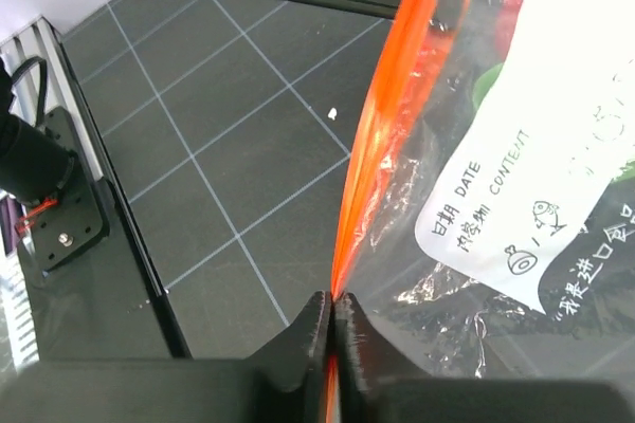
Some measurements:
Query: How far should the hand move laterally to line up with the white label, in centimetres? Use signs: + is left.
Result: -9.0
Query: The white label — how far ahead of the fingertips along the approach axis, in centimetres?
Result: 6.0
